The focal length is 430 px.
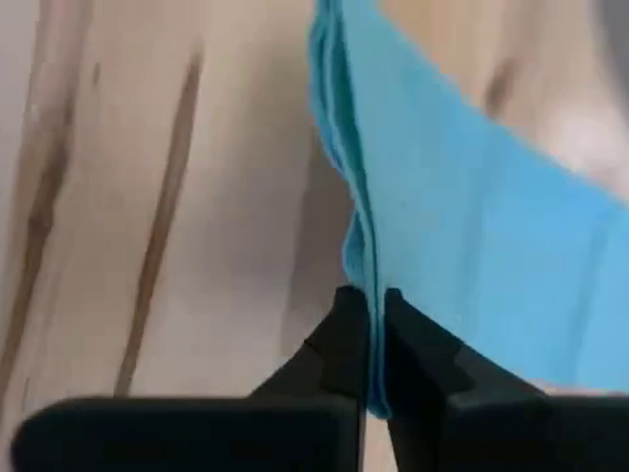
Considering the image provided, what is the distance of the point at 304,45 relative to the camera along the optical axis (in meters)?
0.153

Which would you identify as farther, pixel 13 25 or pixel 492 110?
pixel 492 110

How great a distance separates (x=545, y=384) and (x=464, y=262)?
0.348 ft

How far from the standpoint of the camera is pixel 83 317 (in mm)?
128

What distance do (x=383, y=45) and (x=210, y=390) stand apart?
5.72 inches

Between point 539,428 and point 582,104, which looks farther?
point 582,104

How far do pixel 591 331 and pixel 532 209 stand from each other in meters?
0.102

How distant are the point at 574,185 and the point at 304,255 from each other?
18.0cm

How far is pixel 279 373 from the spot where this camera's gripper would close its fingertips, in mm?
50

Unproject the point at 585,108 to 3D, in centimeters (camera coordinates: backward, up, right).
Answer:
(-24.2, 7.6, 16.0)

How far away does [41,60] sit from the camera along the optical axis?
0.383 ft

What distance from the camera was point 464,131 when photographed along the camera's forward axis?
197 millimetres

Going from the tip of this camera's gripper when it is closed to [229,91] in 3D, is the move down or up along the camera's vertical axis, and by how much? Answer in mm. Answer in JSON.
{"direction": "up", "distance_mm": 67}

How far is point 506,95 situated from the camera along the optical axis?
208mm

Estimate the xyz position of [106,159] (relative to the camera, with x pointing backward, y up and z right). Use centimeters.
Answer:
(-12.7, 2.3, -6.1)

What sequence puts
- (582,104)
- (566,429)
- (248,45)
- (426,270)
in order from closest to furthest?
(566,429) → (248,45) → (426,270) → (582,104)

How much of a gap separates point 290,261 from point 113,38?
0.292 ft

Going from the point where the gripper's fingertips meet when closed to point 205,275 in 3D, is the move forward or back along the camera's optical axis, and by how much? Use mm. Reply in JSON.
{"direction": "forward", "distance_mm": 35}

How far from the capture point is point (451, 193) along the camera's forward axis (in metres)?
0.196

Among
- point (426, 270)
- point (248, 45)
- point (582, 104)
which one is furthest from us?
point (582, 104)

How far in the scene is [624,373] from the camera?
28.3cm

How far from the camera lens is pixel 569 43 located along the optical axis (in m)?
0.228

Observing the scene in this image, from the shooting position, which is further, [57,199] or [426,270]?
[426,270]

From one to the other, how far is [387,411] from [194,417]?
2.56 inches

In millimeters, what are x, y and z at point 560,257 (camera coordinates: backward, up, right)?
(-240, -13, 144)

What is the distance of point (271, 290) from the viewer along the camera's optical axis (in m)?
0.156

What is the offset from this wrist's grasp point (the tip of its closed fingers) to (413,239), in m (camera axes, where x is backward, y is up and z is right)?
(-0.078, 0.017, 0.029)
